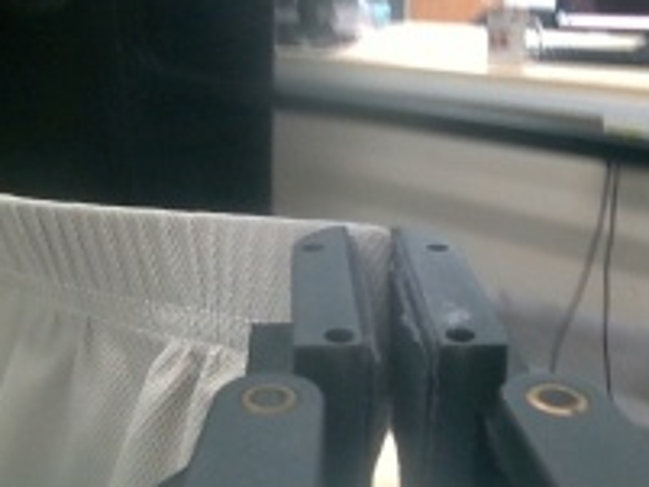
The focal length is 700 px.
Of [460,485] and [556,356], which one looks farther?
[556,356]

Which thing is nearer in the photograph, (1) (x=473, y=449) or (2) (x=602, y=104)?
(1) (x=473, y=449)

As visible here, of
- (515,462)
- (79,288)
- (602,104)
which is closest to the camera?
(515,462)

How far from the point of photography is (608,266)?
4.726 ft

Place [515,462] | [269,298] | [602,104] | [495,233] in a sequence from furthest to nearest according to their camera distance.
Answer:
[495,233]
[602,104]
[269,298]
[515,462]

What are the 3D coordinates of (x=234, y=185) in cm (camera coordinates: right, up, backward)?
(-16.1, 10.3, -123.8)

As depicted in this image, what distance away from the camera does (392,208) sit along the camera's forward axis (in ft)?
5.520

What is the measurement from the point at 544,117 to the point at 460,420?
1392 mm

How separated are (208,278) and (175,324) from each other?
1.0 centimetres

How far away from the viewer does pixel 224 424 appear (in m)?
0.066

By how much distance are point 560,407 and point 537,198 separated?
147.5 cm

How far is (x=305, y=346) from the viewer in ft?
0.254

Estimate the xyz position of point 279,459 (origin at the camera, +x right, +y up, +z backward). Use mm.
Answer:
(-4, -19, -62)

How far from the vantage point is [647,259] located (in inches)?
55.03

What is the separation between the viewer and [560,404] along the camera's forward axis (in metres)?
0.071

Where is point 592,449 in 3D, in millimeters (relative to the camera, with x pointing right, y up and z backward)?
(24, -19, -63)

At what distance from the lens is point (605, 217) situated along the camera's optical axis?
1403mm

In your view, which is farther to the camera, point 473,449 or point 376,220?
point 376,220

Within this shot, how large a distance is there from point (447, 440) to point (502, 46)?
1.595 metres

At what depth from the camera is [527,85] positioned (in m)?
1.373

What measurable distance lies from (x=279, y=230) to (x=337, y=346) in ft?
0.148

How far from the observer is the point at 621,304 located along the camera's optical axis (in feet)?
4.769

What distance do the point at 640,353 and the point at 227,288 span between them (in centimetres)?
152.6
